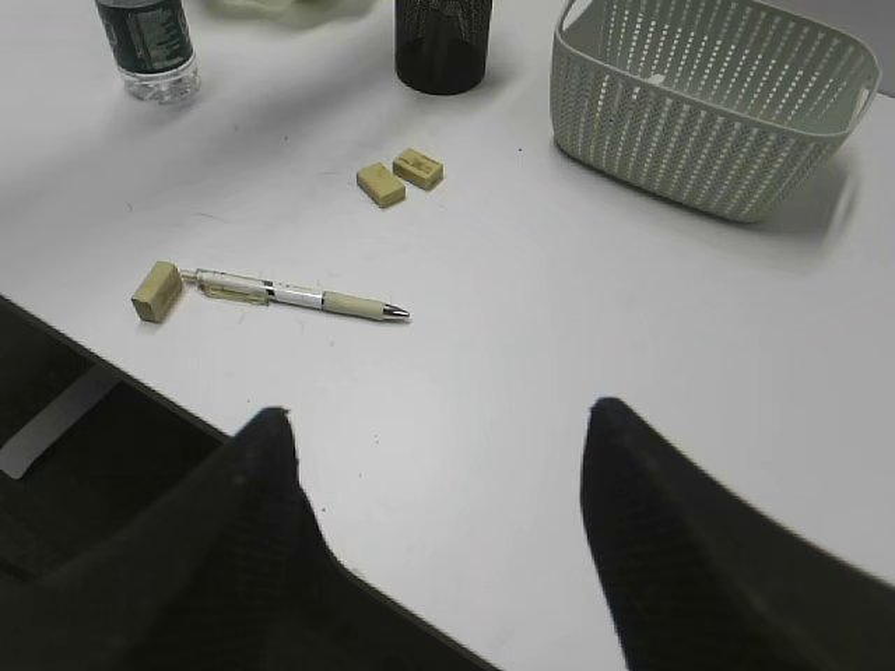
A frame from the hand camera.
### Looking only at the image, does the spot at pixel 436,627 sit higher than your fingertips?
no

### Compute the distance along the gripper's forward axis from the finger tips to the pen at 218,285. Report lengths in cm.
30.1 cm

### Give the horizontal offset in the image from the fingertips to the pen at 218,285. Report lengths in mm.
left by 135 mm

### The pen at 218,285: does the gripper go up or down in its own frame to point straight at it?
down

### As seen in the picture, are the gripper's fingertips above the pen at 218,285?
no

